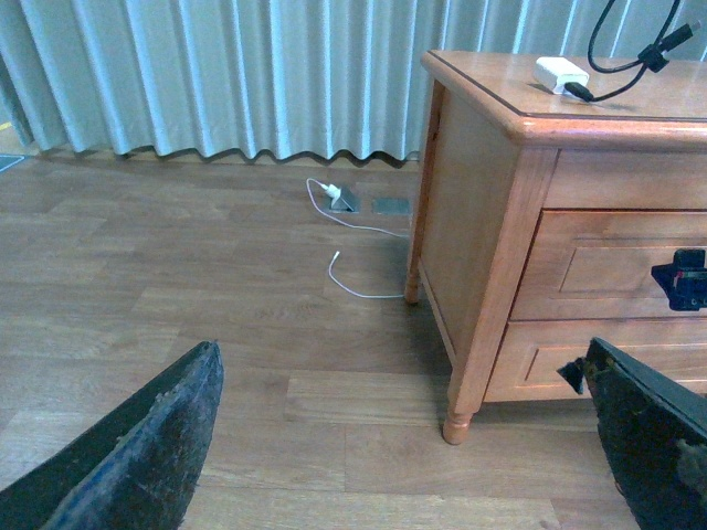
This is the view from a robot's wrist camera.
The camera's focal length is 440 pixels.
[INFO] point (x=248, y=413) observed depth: 73.5 centimeters
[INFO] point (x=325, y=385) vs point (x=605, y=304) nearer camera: point (x=605, y=304)
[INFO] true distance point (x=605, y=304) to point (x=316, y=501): 46.1 centimeters
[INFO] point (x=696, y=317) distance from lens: 55.2 centimeters
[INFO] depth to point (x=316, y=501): 61.1 centimeters
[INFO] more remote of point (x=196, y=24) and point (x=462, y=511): point (x=196, y=24)
